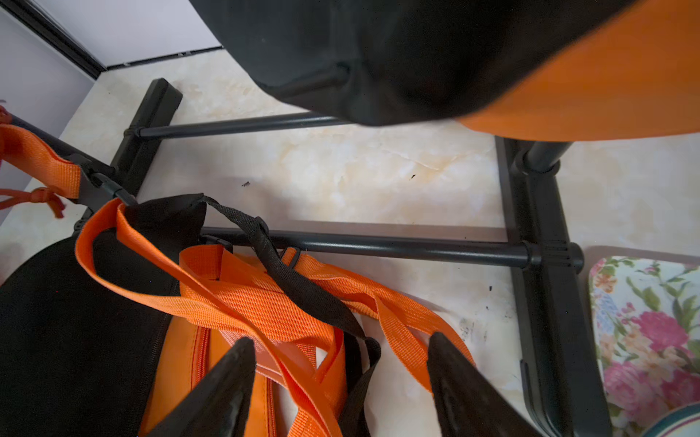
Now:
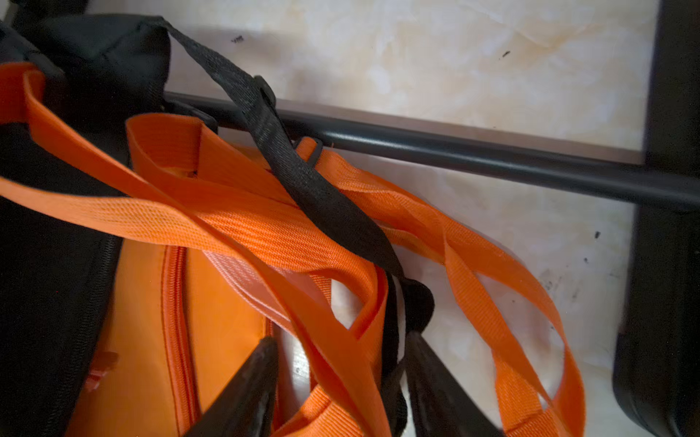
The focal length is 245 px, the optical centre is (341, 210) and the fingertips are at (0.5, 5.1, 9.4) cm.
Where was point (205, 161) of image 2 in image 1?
[224, 271]
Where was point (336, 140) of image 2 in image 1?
[309, 246]
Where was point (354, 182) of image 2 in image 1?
[320, 274]
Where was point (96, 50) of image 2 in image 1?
[164, 217]
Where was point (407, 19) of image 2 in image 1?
[351, 161]
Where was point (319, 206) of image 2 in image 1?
[298, 292]
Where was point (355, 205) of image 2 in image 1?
[323, 288]
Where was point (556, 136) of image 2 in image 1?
[452, 224]
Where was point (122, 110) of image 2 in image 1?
[177, 247]
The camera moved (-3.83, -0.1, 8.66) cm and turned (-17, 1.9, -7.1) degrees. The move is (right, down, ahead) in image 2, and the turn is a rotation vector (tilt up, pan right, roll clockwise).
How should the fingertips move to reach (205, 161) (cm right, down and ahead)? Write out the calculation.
In image 1: (224, 271)
Lens distortion: small, but non-square pixels can throw off triangulation
Estimated depth ≈ 15.7 cm
Right of the camera ≈ -8.7 cm
Down from the camera ≈ -2.9 cm
Offset = (right, down, depth) - fingertips = (-8.7, -2.9, 15.7) - (0.5, 5.1, 9.4) = (-9.2, -8.0, 6.3) cm
Would the fingertips close on that exact spot? no
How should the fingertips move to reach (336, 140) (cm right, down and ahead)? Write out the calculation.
In image 1: (309, 246)
Lens distortion: small
Corrected for the turn = (309, 246) rotated by (17, -1.9, 7.1) degrees = (301, 168)
Parallax in x = 301 - 336 = -35 px
Pixels from centre = 301 - 341 = -40 px
Depth = (focal length * move right - pixels from centre * move ahead) / parallax = (245 * (-3.83) - (-40) * 8.66) / (-35) = (-938.35 - (-346.4)) / (-35) = -591.95 / (-35) = 16.9 cm
Right of the camera ≈ -0.3 cm
Down from the camera ≈ -4.5 cm
Offset = (right, down, depth) - fingertips = (-0.3, -4.5, 16.9) - (0.5, 5.1, 9.4) = (-0.8, -9.6, 7.5) cm
Would the fingertips close on that exact spot? no
